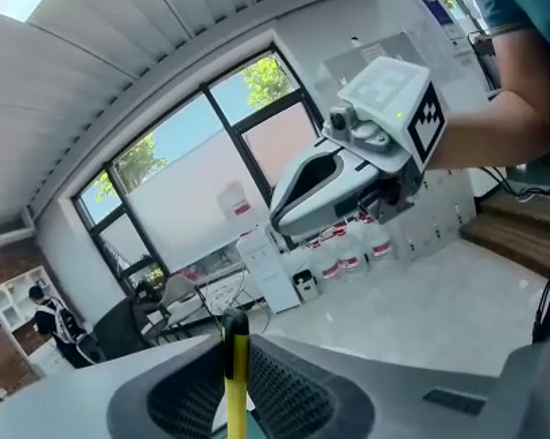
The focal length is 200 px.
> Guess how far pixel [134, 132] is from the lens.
Approximately 6.8 feet
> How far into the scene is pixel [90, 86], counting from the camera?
Approximately 4.2 feet
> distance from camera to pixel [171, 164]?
Approximately 7.7 feet
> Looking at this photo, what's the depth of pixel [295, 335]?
Approximately 5.3 feet
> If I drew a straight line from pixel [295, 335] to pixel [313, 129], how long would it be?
Approximately 7.2 feet
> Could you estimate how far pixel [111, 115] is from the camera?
Approximately 5.7 feet
